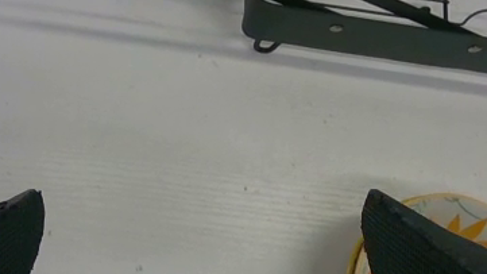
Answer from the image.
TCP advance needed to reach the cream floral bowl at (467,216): 10 cm
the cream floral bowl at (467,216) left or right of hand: right
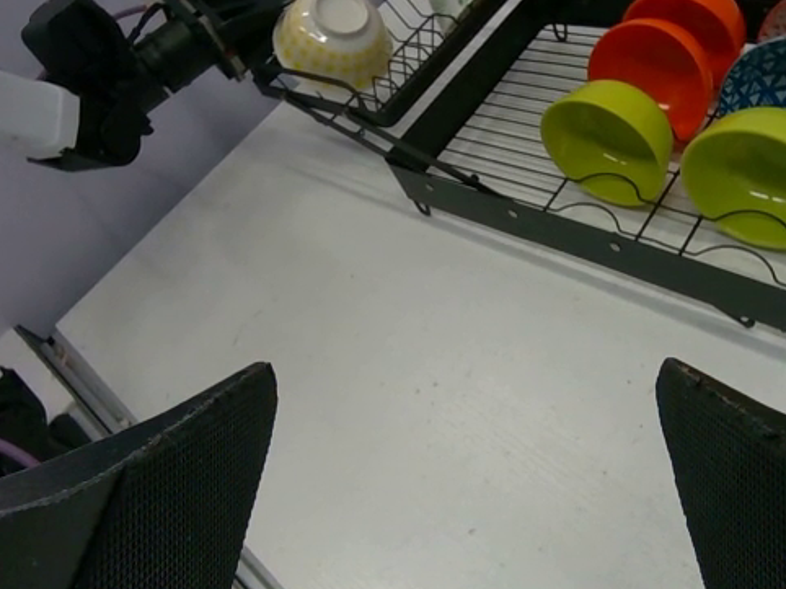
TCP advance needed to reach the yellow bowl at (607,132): 34 cm
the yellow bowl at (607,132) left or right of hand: right
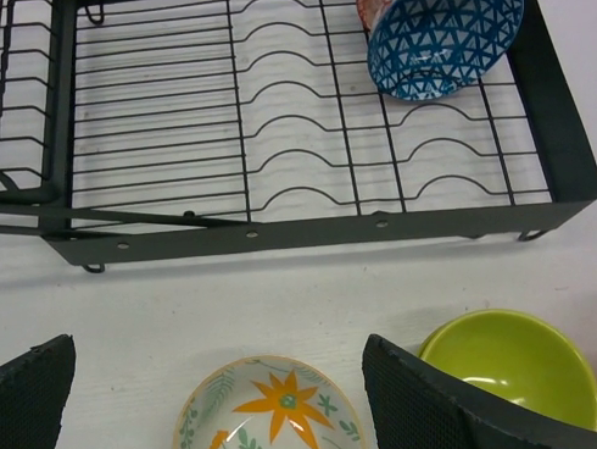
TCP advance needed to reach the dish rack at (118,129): 32 cm
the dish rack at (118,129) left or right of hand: left
